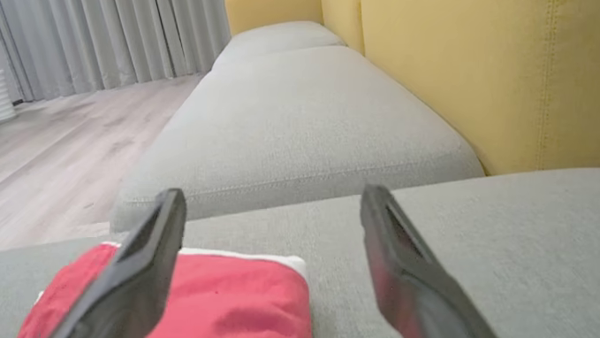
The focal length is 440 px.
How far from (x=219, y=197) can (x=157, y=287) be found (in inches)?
21.16

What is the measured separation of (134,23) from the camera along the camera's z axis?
3451mm

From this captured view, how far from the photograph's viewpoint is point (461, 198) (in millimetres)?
428

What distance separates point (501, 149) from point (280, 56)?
92.7 centimetres

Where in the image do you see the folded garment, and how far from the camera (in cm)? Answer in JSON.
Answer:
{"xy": [231, 335], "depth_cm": 21.5}

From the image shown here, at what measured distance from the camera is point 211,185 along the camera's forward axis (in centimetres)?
62.1

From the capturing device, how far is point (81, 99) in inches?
132.14

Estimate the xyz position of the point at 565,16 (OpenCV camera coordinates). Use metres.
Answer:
(0.297, -0.172, 0.505)

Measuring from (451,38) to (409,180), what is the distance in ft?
0.95

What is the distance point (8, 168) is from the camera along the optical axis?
76.64 inches

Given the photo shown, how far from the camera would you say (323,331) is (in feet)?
0.89

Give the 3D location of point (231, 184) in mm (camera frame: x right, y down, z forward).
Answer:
(-99, 22, 619)

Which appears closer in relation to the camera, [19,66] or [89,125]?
[89,125]

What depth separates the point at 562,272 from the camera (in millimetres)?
304

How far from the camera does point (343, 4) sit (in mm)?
1820

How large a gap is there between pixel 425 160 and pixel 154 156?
0.44 meters

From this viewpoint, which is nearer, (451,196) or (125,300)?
(125,300)

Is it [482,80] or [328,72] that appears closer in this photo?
[482,80]
